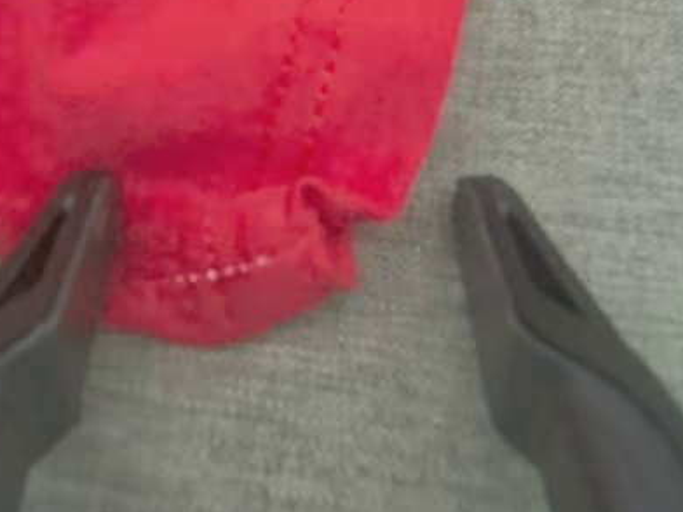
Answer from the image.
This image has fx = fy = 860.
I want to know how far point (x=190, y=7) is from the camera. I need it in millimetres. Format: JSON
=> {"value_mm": 106}
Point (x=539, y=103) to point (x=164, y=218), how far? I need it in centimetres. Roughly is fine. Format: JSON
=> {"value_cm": 5}
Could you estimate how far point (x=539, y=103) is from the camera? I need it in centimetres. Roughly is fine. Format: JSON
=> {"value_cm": 11}
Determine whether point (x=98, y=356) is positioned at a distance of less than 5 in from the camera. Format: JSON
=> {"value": true}
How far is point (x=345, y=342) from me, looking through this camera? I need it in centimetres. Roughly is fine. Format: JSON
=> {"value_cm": 10}
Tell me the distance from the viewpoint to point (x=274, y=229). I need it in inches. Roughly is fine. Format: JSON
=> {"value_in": 4}
